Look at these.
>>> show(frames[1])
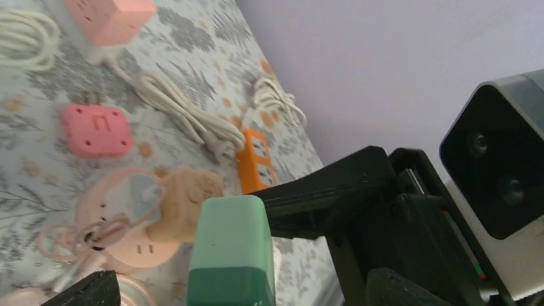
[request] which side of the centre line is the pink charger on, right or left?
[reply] left
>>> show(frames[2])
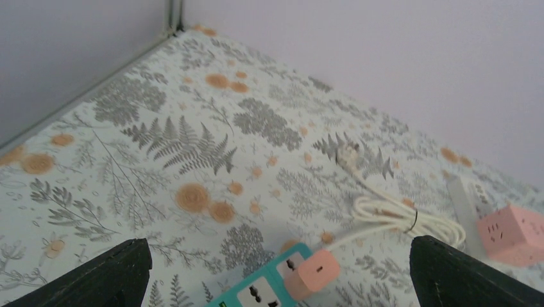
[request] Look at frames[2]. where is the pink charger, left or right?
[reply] right
